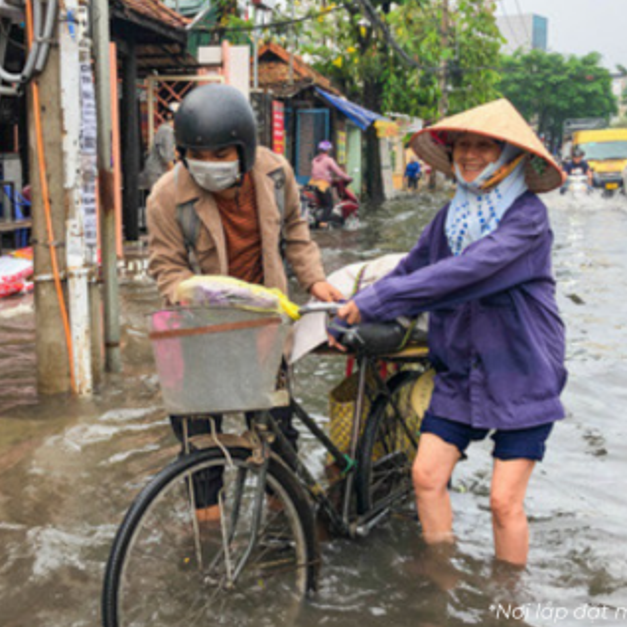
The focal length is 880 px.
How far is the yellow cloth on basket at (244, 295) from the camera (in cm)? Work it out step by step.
Endpoints: (176, 290), (299, 306)
Actual size ≈ 37.4 cm
Apparent size = √((299 − 176)² + (306 − 290)²) = 124 px
Depth = focal length × actual size / apparent size = 880 × 37.4 / 124 = 265.4 cm
